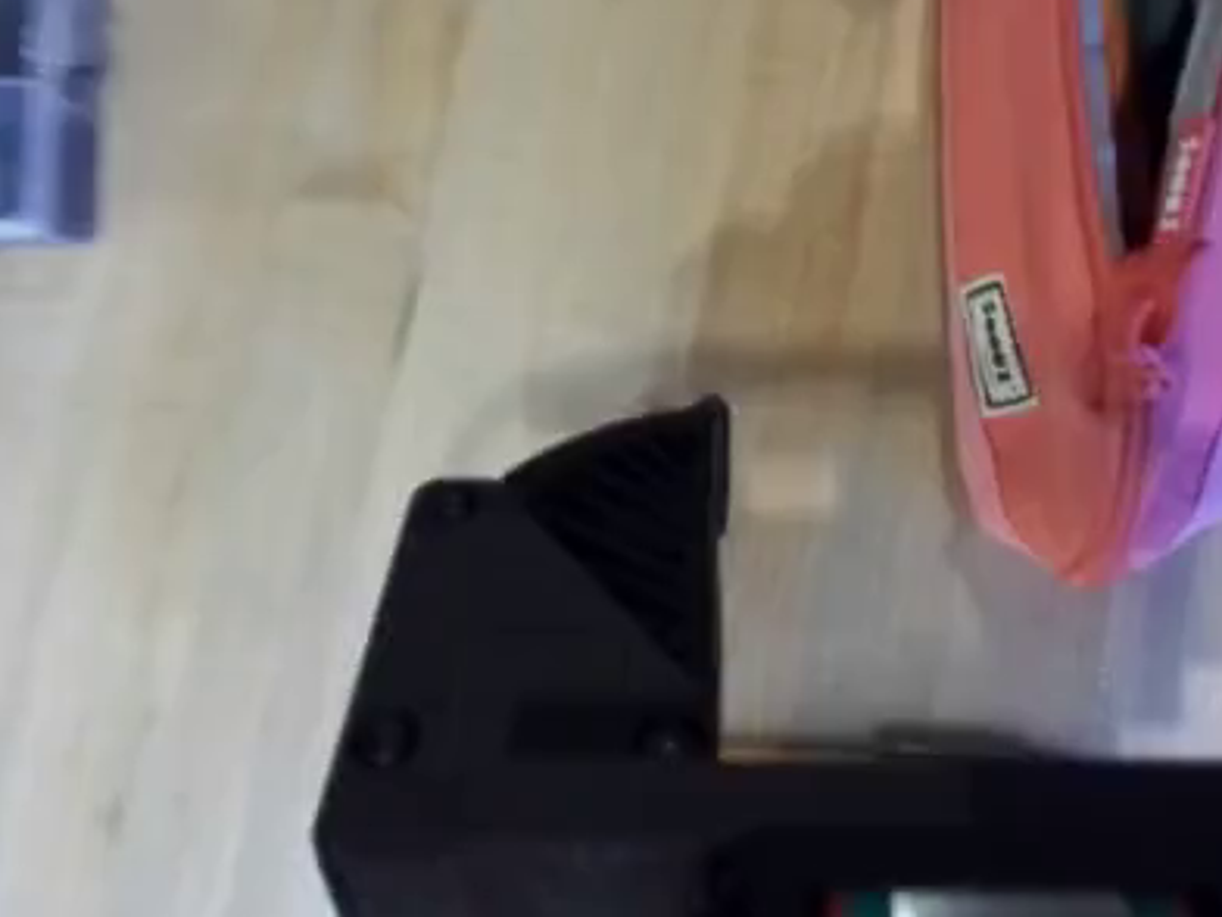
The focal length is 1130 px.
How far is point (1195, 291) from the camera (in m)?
0.25
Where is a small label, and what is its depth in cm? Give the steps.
Position in the image: (1002, 375)
Endpoints: (975, 283), (1010, 409)
Size in the image = sqrt((1010 - 975)**2 + (409 - 283)**2) = 131 px
Real size ~ 3.4 cm
Distance from the camera = focal length * real size / size in the image = 1130 * 3.4 / 131 = 29.3 cm
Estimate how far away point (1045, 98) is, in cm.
26.9
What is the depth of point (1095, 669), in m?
0.33
